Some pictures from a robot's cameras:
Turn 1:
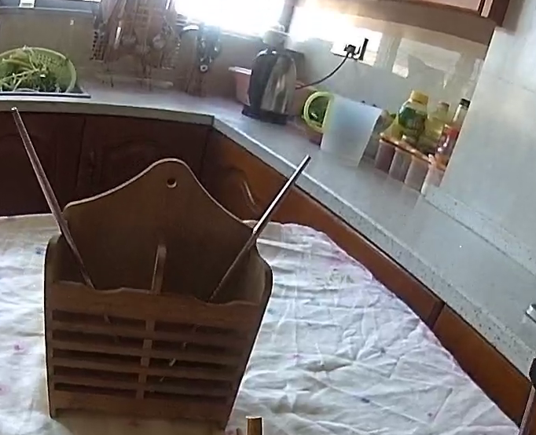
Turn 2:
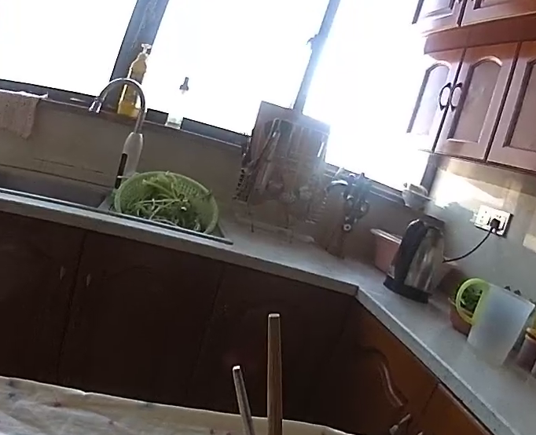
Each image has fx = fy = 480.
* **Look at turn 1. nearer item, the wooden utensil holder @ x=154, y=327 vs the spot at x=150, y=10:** The wooden utensil holder @ x=154, y=327.
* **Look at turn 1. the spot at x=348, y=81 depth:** 174.0cm.
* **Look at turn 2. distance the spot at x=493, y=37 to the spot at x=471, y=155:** 41.3cm.
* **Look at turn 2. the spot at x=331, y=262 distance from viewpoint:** 150.1cm.
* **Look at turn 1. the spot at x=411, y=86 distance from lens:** 146.2cm.
